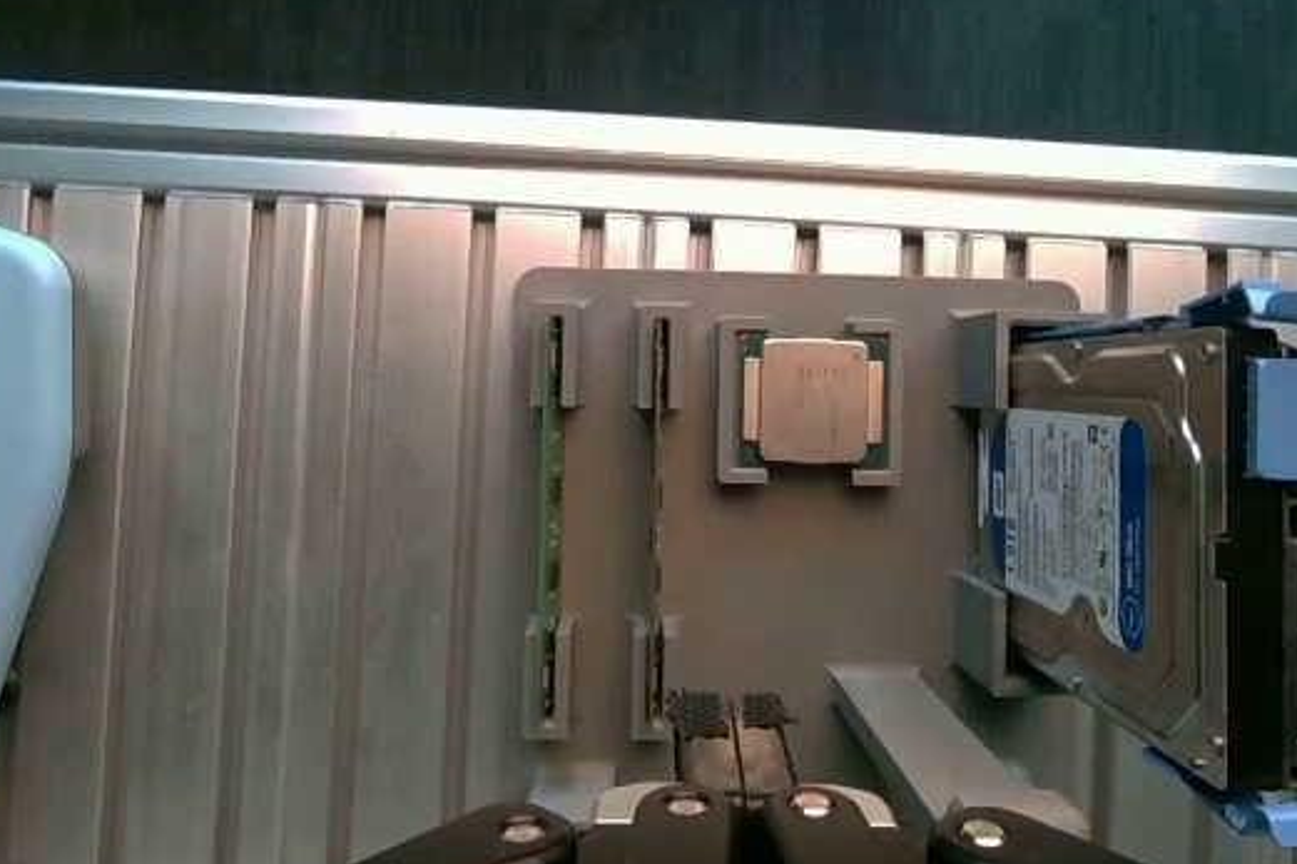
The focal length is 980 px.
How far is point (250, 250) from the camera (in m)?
0.356
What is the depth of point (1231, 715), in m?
0.209
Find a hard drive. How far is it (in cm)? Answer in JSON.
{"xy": [1158, 566], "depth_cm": 23.3}
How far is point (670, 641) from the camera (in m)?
0.330
